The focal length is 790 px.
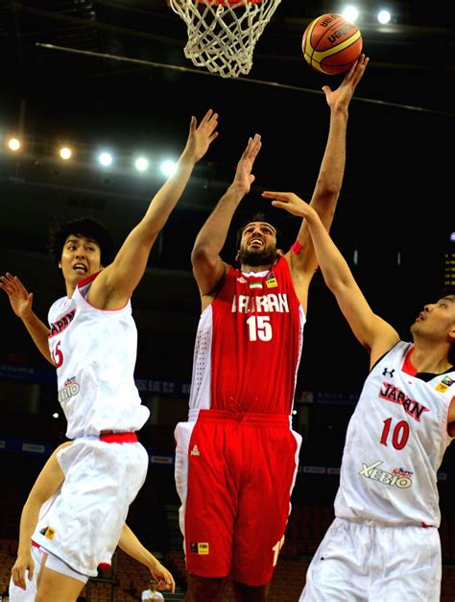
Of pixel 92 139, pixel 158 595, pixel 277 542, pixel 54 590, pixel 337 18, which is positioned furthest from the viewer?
pixel 92 139

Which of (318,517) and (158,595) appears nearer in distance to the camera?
(158,595)

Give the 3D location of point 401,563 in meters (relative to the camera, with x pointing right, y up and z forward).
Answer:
(0.80, -1.20, 3.59)

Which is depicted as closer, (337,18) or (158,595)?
(337,18)

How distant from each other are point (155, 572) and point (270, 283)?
69.2 inches

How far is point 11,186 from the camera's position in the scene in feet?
57.7

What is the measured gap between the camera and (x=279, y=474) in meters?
4.28

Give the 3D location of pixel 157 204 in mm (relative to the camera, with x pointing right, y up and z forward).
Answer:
(-349, 481, 3938)

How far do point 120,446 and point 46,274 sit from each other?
1445cm

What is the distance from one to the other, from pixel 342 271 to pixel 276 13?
11639 mm

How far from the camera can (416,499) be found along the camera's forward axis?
3.76 m

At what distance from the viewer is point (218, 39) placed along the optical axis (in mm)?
5383

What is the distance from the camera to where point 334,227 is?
18.6 m

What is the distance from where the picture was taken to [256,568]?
13.5 ft

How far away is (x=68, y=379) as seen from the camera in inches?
155

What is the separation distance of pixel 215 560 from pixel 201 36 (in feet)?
11.1

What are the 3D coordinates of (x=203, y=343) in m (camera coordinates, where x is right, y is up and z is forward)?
(-0.14, -0.24, 4.55)

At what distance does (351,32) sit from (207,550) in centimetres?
336

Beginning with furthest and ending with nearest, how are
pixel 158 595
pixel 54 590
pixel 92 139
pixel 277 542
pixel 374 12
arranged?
pixel 92 139 → pixel 374 12 → pixel 158 595 → pixel 277 542 → pixel 54 590

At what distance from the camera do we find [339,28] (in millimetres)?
5129

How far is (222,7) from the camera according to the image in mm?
5336

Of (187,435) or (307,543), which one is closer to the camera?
(187,435)

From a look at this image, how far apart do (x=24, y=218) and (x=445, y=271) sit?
9.42 metres
